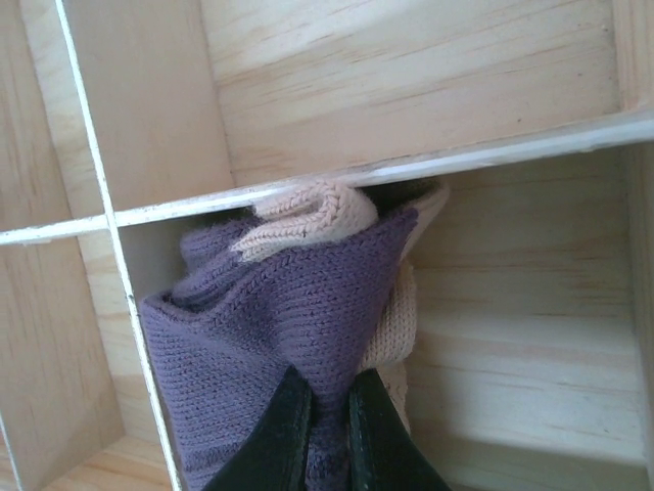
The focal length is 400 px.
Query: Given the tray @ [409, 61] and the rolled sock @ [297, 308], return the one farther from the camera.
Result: The more distant is the tray.
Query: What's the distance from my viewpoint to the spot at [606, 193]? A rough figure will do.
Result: The spot at [606, 193] sits about 9 cm away.
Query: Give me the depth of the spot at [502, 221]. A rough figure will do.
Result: The camera is 10 cm from the spot at [502, 221].
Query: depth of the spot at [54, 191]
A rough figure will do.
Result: About 19 cm from the camera.
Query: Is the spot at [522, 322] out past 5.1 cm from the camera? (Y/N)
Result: Y.
